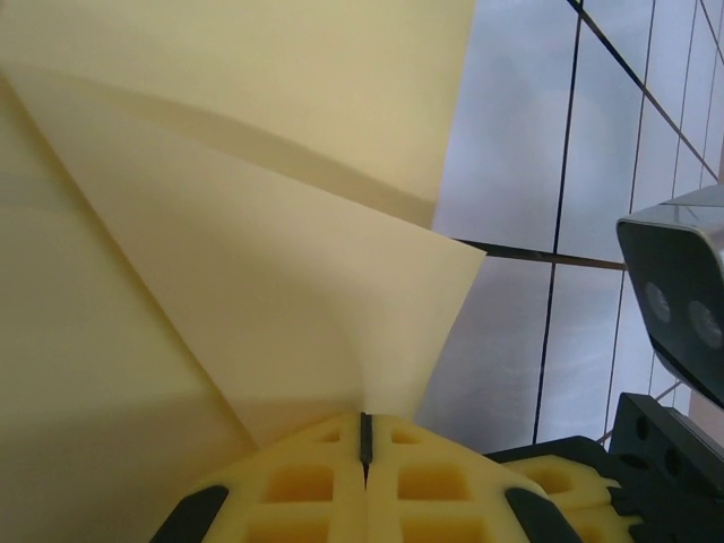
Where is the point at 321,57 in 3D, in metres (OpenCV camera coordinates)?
(-0.008, -0.045, 0.092)

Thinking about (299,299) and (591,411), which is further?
(591,411)

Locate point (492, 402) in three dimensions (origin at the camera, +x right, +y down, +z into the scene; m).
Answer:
(0.047, 0.045, 0.158)

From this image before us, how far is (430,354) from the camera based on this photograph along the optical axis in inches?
4.73

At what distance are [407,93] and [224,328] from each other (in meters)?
0.073

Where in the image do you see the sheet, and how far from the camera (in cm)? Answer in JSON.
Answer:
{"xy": [284, 294], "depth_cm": 8.5}

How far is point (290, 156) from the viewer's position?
0.089 metres

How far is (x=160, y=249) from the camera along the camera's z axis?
7.0cm

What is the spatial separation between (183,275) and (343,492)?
4.2 centimetres

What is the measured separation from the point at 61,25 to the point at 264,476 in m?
0.070

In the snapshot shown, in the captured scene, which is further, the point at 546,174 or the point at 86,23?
the point at 546,174

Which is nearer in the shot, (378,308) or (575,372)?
(378,308)

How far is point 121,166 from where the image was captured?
6.6cm

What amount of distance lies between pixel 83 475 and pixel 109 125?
0.174 feet

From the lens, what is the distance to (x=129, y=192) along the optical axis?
67mm

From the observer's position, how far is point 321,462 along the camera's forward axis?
0.235ft

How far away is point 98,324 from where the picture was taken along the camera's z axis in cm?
6.7

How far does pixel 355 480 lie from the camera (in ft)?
0.217
